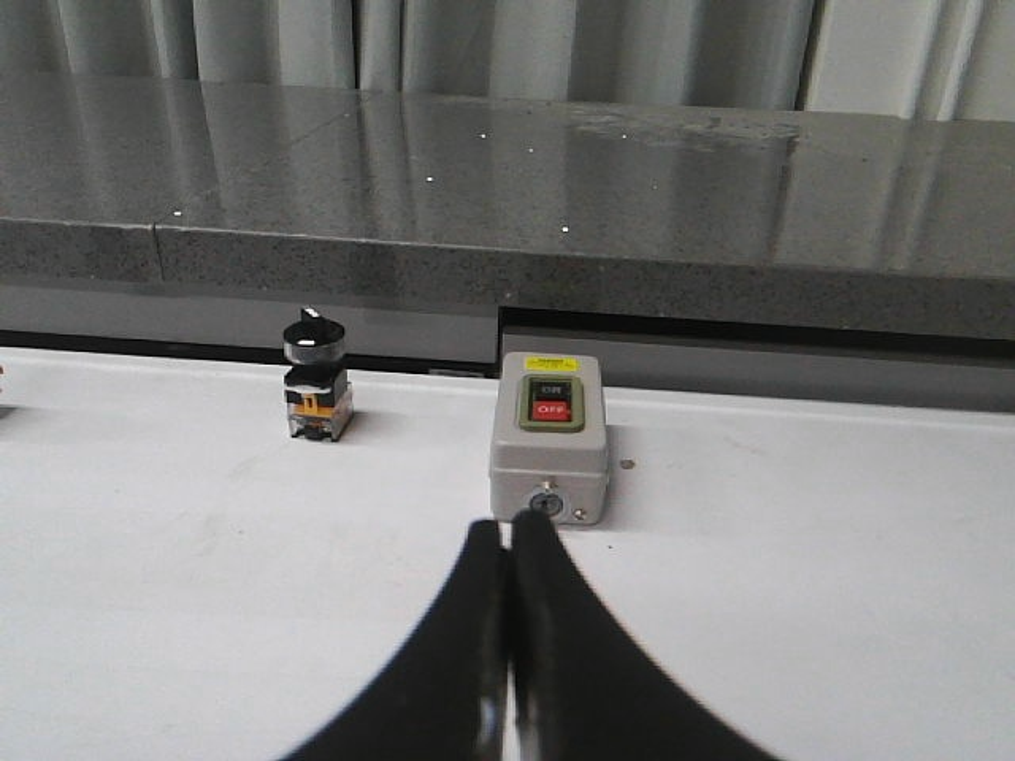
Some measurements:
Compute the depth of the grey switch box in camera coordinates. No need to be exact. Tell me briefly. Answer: In camera coordinates, the grey switch box has a depth of 38 cm.
